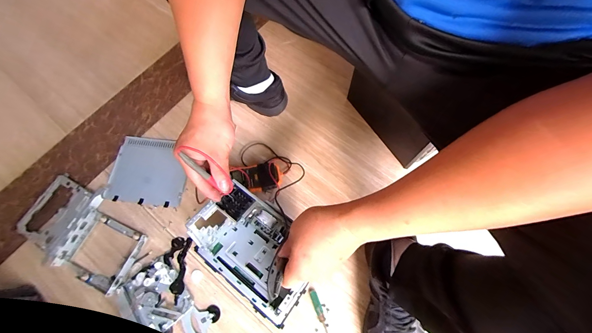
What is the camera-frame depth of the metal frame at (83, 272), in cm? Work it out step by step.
Edge pixels: (56, 255), (116, 291)
Actual size across the line of sight ≈ 14.4 cm
Size in the image = sqrt((116 - 56)^2 + (291 - 255)^2) = 70 px
Focal length ≈ 270 px
Depth = focal length * actual size / size in the image = 270 * 14.4 / 70 = 55.5 cm
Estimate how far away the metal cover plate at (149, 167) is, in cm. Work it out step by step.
Edge pixels: (107, 180), (186, 180)
Actual size across the line of sight ≈ 18.6 cm
Size in the image = 186 - 107 = 79 px
Depth = focal length * actual size / size in the image = 270 * 18.6 / 79 = 63.6 cm
